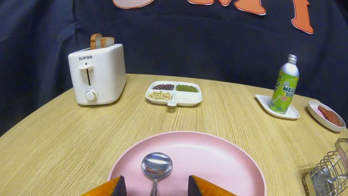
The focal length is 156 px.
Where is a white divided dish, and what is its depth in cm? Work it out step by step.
Pixel: (174, 94)
Edges: (146, 92), (201, 95)
Span in the image = √((201 − 146)² + (95 − 92)²) = 55 px
Real span ≈ 16.2 cm
Distance from the camera = focal length × real span ÷ span in the image = 156 × 16.2 ÷ 55 = 45.9 cm
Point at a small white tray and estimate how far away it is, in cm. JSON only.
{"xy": [288, 115], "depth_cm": 33.9}
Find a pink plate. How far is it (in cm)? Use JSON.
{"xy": [224, 162], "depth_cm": 21.4}
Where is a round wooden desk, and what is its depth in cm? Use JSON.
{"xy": [58, 148], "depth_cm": 24.5}
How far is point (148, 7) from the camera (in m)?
0.544
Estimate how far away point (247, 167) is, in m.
0.188
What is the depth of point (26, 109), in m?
0.663
